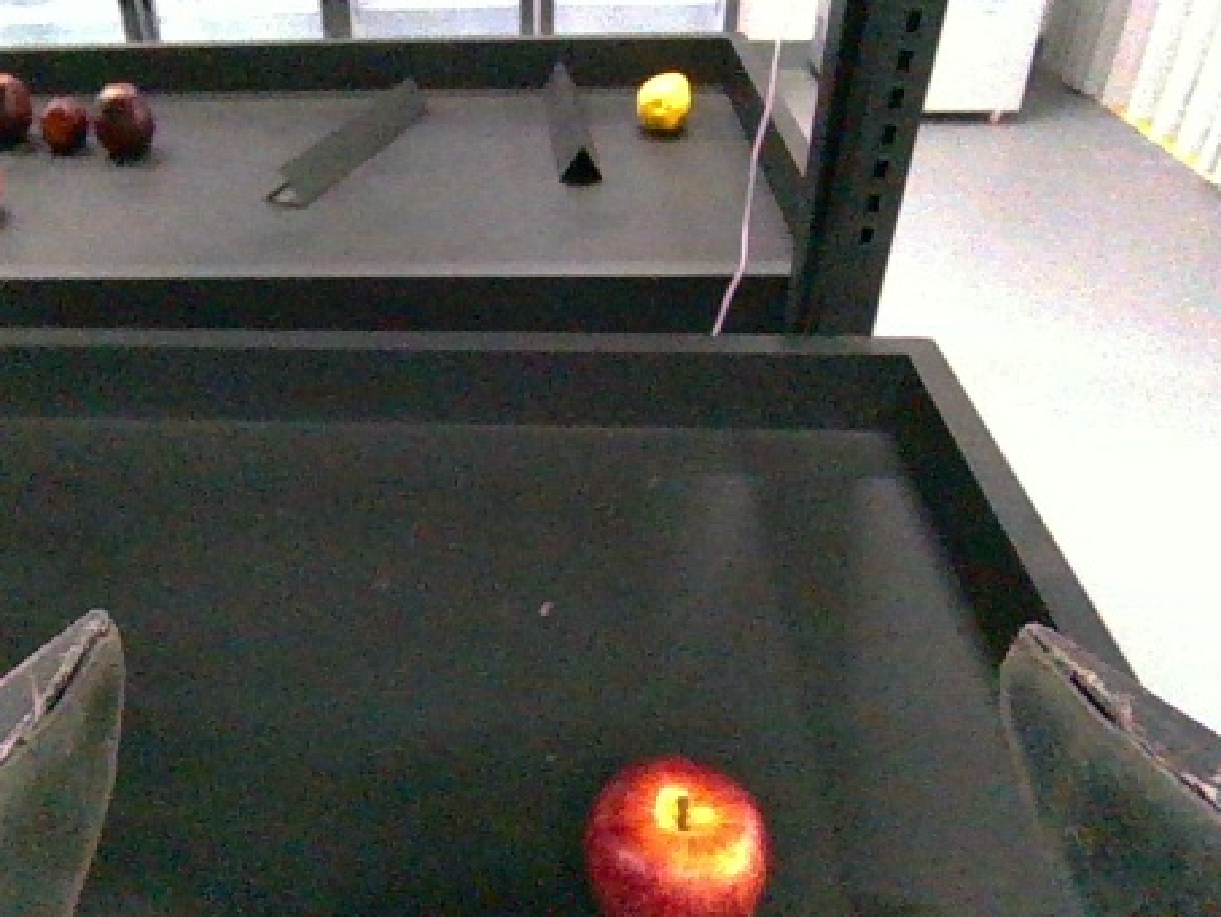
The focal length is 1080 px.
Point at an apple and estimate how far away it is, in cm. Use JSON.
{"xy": [681, 853], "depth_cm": 46.6}
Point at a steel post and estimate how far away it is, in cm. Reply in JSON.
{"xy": [904, 30], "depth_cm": 68.9}
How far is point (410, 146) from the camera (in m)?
1.36
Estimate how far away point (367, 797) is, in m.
0.56
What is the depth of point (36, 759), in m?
0.08
